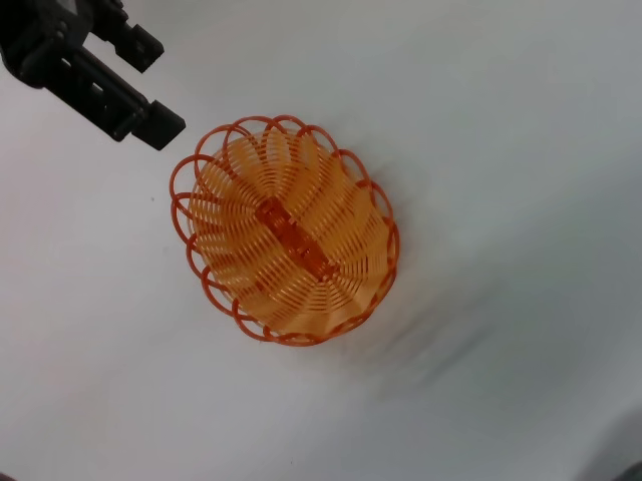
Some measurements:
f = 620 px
- How far back from the lens is the basket at (286,242)? Round it. Answer in a sentence.
- That's 34 cm.
- Distance of the surface at (390,204) from the lens? Round it. Tell me briefly.
- Roughly 36 cm.
- If I'm looking through this camera, how far away is the surface at (26,376)? Round it. Tell me briefly.
- Roughly 40 cm.
- Estimate depth: the surface at (75,169). Round it. Answer in a sentence.
- I'd say 42 cm.
- What is the Euclidean distance between the surface at (26,376) and the basket at (286,242)? Round it. Answer in a sentence.
- It's about 20 cm.
- What is the distance between the camera and the surface at (614,67)? Round it. Tell me briefly.
- Looks like 35 cm.
- What's the distance from my viewpoint to the surface at (276,362)? Round it. Tell me briefly.
- Somewhere near 36 cm.
- If you stretched a string from the surface at (75,169) straight to the surface at (276,362), how long would it be? Round it. Tell me briefly.
- Around 19 cm.
